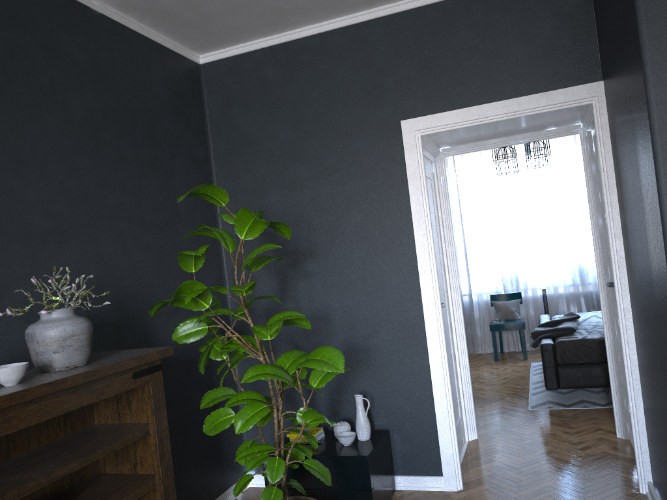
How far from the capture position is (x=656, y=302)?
2416 mm

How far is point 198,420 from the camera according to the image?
11.6 ft

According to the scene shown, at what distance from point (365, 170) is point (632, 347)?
1.84 m

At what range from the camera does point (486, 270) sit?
7814mm

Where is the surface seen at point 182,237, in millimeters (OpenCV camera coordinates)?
(-941, -136, 3589)

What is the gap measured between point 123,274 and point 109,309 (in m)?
0.22

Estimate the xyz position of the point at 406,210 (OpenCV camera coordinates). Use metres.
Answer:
(0.45, -0.30, 3.58)

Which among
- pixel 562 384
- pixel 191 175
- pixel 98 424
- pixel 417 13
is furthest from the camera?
pixel 562 384

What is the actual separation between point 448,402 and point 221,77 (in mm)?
2627

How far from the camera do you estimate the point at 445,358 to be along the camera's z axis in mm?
3516

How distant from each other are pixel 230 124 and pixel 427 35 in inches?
56.2

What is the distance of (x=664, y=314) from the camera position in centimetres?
229

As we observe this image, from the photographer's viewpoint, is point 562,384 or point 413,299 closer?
point 413,299

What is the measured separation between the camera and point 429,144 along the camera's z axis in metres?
3.99

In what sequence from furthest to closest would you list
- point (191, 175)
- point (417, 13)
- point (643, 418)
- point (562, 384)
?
point (562, 384) > point (191, 175) > point (417, 13) > point (643, 418)

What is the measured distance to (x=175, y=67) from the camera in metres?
3.74

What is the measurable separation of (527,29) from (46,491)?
133 inches

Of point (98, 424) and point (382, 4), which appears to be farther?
point (382, 4)

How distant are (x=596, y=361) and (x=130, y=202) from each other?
399 cm

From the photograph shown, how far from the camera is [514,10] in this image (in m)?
3.33

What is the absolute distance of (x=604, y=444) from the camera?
3.96m

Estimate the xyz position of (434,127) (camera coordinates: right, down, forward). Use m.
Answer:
(0.61, -0.79, 3.47)
